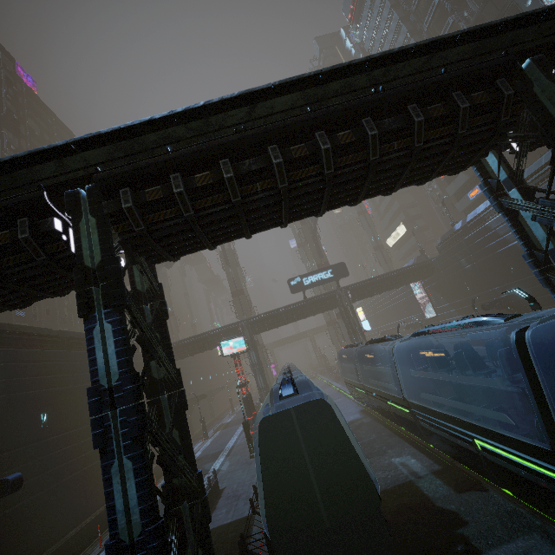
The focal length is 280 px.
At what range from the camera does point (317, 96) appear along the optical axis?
7508mm

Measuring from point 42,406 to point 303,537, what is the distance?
68.6ft

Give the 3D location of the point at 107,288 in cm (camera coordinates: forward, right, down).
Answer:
(690, -421, 27)

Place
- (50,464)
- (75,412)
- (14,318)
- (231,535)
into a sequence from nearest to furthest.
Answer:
(231,535)
(50,464)
(75,412)
(14,318)

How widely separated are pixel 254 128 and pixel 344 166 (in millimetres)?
2701

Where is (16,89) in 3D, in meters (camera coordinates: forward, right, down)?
(41.75, -39.34, -28.25)

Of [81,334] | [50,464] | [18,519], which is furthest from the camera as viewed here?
[81,334]

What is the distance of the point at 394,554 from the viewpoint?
639 cm

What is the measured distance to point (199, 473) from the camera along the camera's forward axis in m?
8.05

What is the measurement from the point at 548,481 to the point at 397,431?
14.1 metres

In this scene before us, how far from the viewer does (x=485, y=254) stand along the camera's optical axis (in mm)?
28438

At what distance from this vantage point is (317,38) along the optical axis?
77.0m

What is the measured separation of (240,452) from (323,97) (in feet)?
82.7

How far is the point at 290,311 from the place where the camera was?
36.3m

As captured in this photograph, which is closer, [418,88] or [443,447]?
[418,88]

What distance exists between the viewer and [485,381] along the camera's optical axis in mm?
8102

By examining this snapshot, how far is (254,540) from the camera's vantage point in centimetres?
846

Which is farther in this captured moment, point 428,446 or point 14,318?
point 14,318

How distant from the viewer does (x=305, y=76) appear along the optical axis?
6742 millimetres

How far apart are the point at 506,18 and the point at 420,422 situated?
1484cm

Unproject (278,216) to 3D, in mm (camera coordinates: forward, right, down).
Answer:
(9047, 42, -1993)

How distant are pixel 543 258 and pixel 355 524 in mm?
9875

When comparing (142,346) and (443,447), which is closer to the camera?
(142,346)
